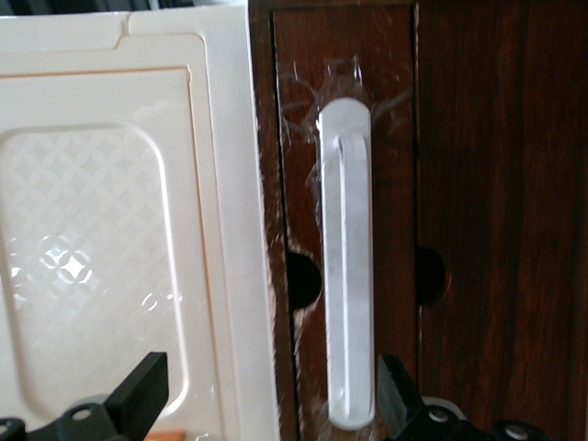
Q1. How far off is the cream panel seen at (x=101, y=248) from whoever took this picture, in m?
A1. 0.239 metres

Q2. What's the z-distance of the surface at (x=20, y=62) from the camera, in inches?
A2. 8.6 inches

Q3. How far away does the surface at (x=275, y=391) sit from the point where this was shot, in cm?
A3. 25.4 centimetres

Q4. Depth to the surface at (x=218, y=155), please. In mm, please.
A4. 226 millimetres

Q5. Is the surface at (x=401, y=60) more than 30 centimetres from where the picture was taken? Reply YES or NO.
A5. NO

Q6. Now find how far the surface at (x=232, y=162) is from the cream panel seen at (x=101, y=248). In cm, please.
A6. 10.8 centimetres

